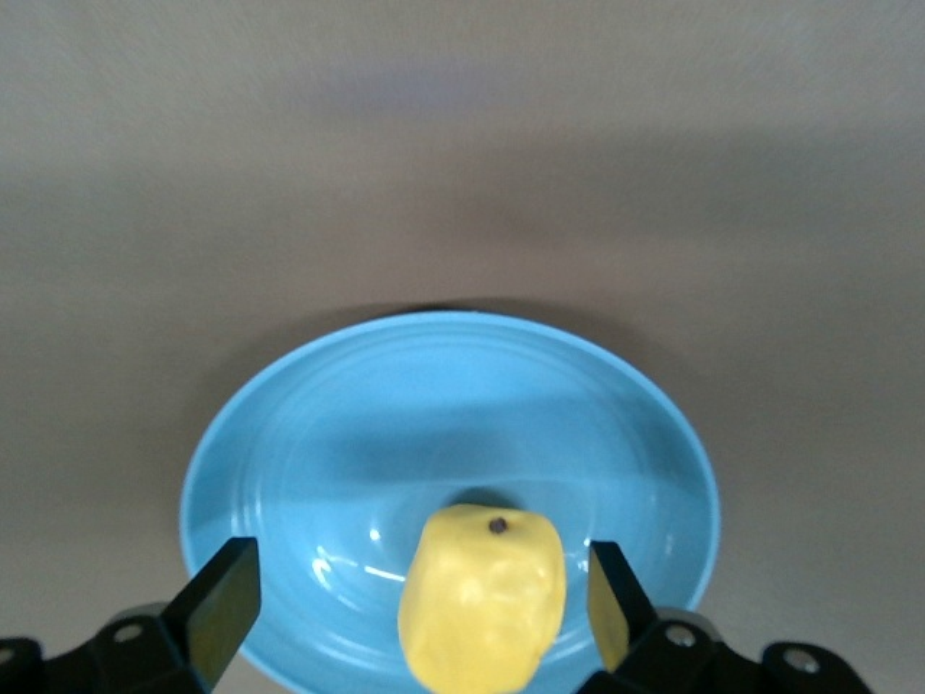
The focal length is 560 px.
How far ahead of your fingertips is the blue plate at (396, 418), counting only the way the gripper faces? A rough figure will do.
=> Only counting the approach direction, the blue plate is forward of the fingertip plane by 43 mm.
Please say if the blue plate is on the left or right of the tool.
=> Relative to my fingers, the blue plate is on my left.
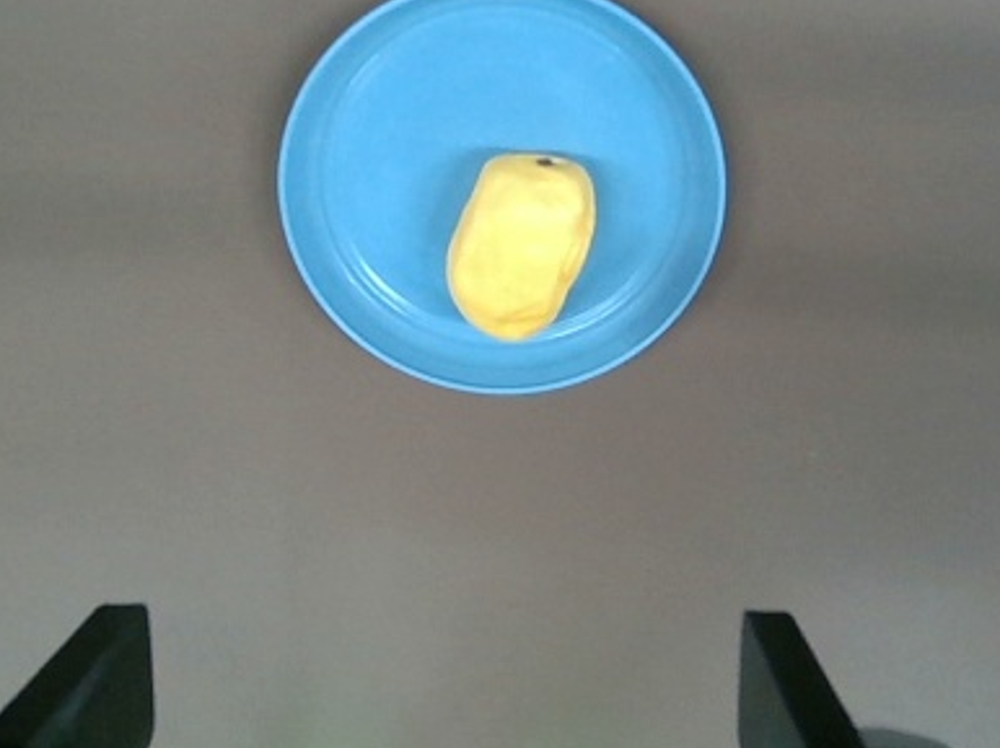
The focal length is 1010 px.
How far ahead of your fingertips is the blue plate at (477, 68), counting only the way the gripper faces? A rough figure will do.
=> Only counting the approach direction, the blue plate is forward of the fingertip plane by 287 mm.
